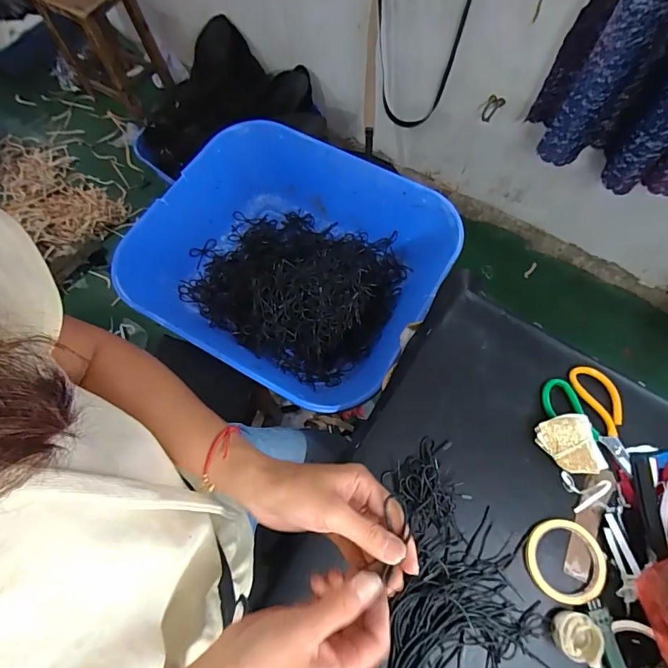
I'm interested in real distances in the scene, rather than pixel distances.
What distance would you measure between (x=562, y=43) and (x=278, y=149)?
73.3 cm

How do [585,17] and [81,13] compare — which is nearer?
[585,17]

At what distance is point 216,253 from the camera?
3.347ft

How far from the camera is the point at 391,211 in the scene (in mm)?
960

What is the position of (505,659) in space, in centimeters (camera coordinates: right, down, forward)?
(20.2, 38.4, 50.4)

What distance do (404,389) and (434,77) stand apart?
1129mm

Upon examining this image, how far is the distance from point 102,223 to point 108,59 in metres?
0.64

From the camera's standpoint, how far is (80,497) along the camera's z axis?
207 mm

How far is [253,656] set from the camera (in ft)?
0.85

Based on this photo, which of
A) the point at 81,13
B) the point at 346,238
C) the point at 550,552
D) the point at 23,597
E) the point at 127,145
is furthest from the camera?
the point at 127,145

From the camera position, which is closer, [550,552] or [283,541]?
[550,552]

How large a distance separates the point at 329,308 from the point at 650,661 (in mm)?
684

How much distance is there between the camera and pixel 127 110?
1835 millimetres

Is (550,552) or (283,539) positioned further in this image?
(283,539)

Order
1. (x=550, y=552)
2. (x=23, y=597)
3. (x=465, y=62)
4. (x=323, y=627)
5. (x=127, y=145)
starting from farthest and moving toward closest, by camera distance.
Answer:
(x=127, y=145) > (x=465, y=62) > (x=550, y=552) > (x=323, y=627) > (x=23, y=597)

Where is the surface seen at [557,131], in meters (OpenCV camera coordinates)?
(0.542, -0.492, 1.051)

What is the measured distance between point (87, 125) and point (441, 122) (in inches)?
58.64

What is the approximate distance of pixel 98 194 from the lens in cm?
168.2

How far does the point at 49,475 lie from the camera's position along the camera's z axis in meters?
0.20

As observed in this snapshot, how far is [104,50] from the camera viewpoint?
5.317ft

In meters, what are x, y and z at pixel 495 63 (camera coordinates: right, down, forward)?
(0.442, -0.742, 1.185)

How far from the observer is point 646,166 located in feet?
3.37

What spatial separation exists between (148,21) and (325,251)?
1564 mm
